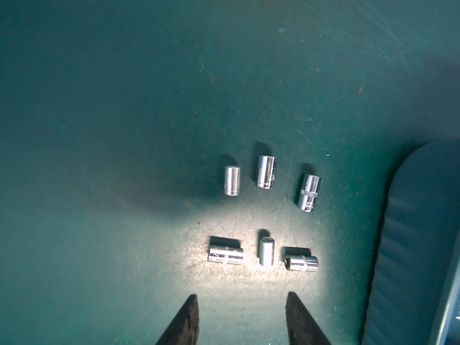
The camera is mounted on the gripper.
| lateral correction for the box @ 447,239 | right |
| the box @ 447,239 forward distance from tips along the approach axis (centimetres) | 1.9 |
